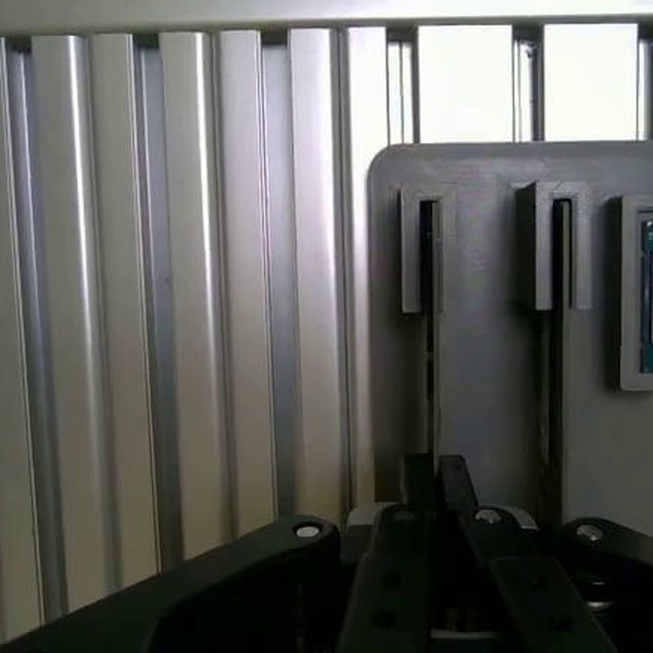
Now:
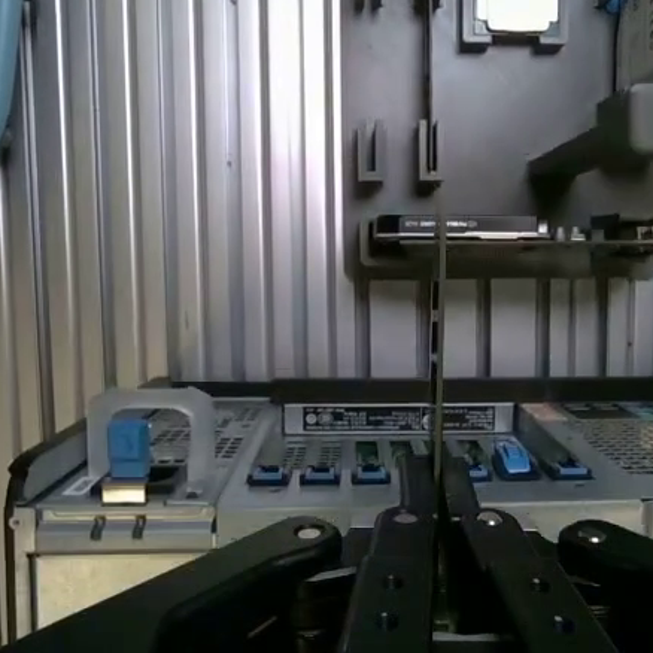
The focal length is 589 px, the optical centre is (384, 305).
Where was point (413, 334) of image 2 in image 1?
out of view
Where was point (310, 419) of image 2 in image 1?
out of view
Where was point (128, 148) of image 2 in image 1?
out of view
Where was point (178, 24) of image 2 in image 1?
[63, 339]
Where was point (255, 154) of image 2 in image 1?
hidden
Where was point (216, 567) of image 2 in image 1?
on the gripper
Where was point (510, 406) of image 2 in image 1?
out of view
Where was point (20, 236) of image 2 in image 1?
out of view
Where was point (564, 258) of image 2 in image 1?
out of view
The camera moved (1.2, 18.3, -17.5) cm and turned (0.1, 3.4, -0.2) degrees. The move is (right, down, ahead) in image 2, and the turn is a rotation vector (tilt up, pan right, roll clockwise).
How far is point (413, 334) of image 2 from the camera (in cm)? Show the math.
Same point in image 1: out of view, so can't triangulate
Depth by eye: about 37.9 cm
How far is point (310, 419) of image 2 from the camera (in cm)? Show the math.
Same point in image 1: out of view, so can't triangulate
Depth by eye: about 36.0 cm
